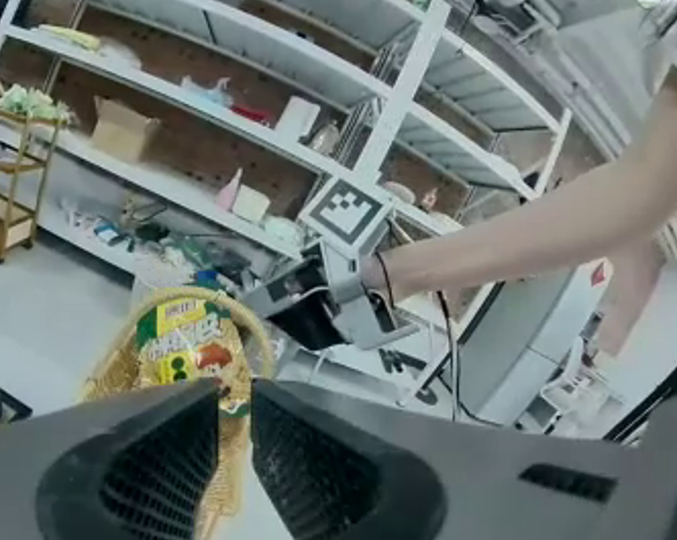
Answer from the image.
more distant: point (280,41) or the basket seen at (115,363) = point (280,41)
distance from the basket seen at (115,363) to the green-yellow packet seen at (184,337) (cm) = 10.8
depth to the green-yellow packet seen at (184,337) (cm) = 22.6
point-to-point distance point (280,41)–point (60,7) (cm) = 171.8
camera distance difference point (498,204) vs point (90,123) (cm) = 99.8
